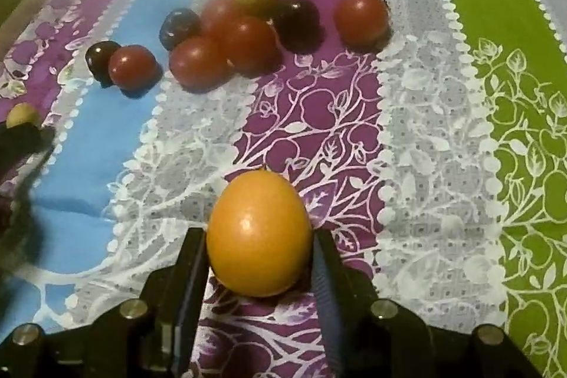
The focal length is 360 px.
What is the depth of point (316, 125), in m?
0.156
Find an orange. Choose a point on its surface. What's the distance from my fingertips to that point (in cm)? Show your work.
Where the fingertips would meet: at (255, 254), depth ~ 12.9 cm
Orange: at (260, 227), depth ~ 10.7 cm
Forward = object depth - fingertip depth = 10.7 - 12.9 = -2.2 cm
Right of the fingertips ~ 0.1 cm
Down from the fingertips ~ -1.5 cm
Total distance = sqrt(forward**2 + right**2 + down**2) = sqrt((-2.2)**2 + 0.1**2 + (-1.5)**2) = 2.7 cm
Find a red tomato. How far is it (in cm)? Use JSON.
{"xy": [362, 17], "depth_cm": 16.4}
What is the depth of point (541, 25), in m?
0.148
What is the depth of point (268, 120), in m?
0.164
